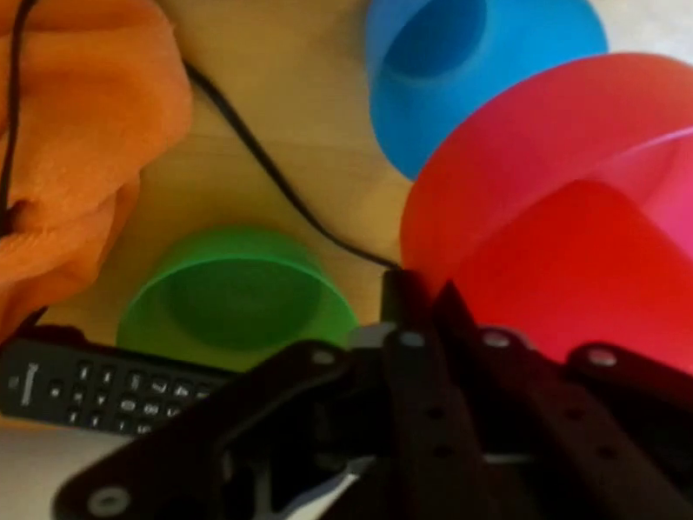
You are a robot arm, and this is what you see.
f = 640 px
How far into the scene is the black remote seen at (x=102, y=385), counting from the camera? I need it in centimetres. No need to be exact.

28

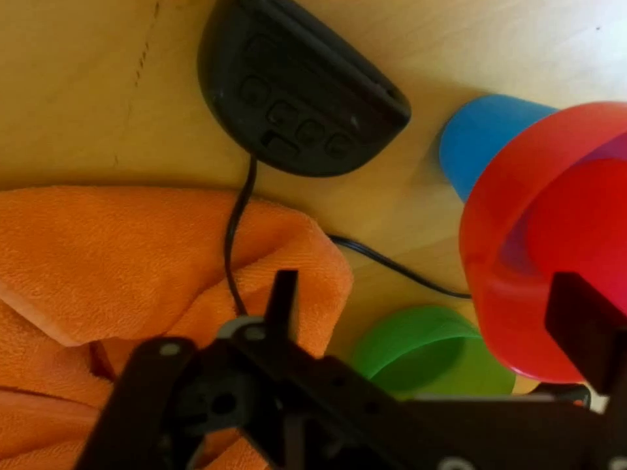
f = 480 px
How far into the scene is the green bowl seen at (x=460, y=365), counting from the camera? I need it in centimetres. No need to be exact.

38

